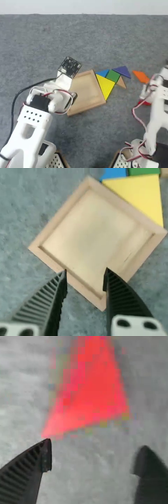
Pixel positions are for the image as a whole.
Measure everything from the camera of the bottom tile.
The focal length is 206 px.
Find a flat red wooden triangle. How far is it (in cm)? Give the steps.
Position in the image: (93, 390)
Endpoints: (63, 373), (125, 394)
Size in the image = sqrt((125 - 63)**2 + (394 - 373)**2) = 65 px
True size ~ 4.8 cm
Distance from the camera = focal length * true size / size in the image = 206 * 4.8 / 65 = 15.2 cm
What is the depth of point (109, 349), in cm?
14.5
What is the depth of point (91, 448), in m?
0.166
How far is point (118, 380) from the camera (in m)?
0.150
